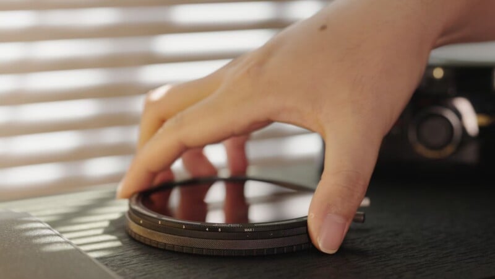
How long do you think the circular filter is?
9.2 centimeters

